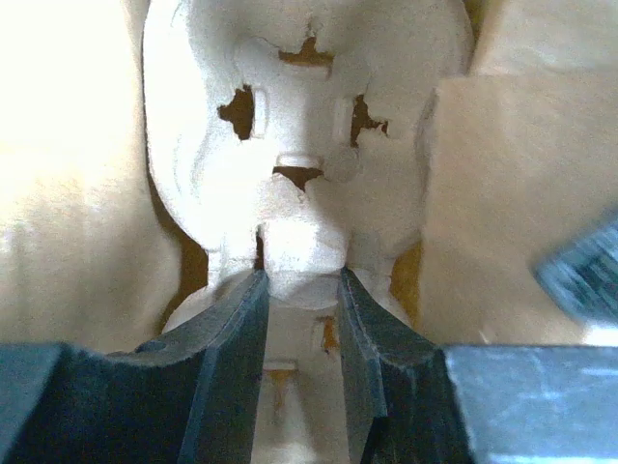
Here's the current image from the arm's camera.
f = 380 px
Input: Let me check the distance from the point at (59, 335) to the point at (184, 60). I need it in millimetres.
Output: 83 millimetres
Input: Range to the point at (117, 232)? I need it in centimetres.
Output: 11.3 centimetres
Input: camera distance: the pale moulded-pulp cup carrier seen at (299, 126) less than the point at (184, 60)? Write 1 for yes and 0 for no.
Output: 0
